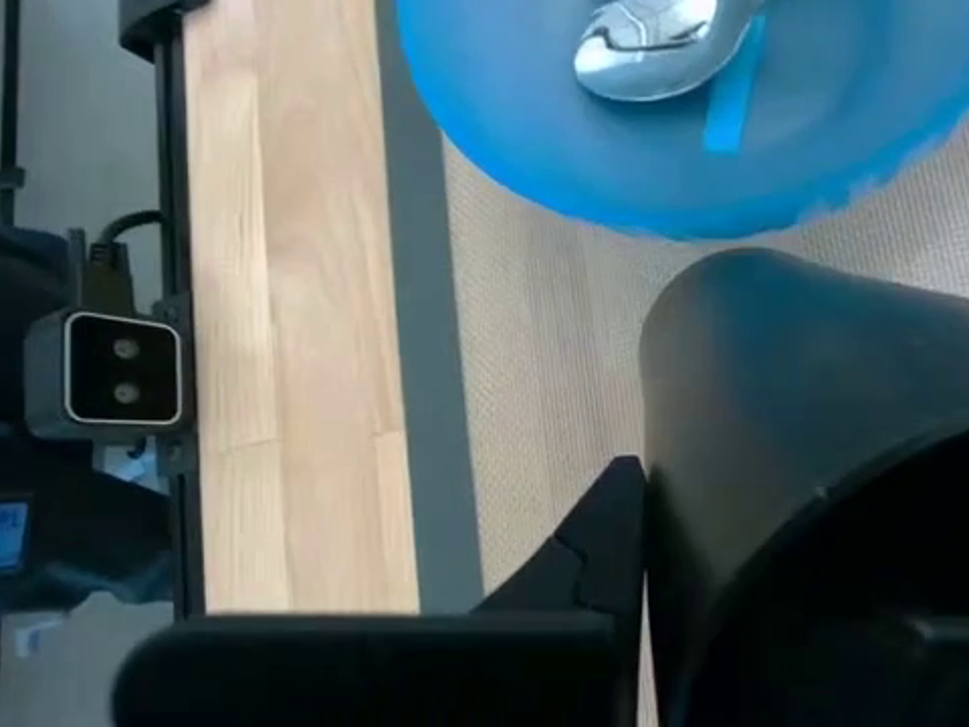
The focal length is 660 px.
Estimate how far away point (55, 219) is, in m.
1.734
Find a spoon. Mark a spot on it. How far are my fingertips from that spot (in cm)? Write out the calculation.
Where the fingertips would meet: at (643, 479), depth ~ 10.9 cm
Spoon: at (655, 47), depth ~ 20.3 cm
Forward = object depth - fingertip depth = 20.3 - 10.9 = 9.4 cm
Right of the fingertips ~ 1.3 cm
Down from the fingertips ~ -11.8 cm
Straight-line distance = sqrt(forward**2 + right**2 + down**2) = sqrt(9.4**2 + 1.3**2 + (-11.8)**2) = 15.1 cm
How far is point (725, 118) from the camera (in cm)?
21.0
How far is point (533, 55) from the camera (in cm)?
22.1
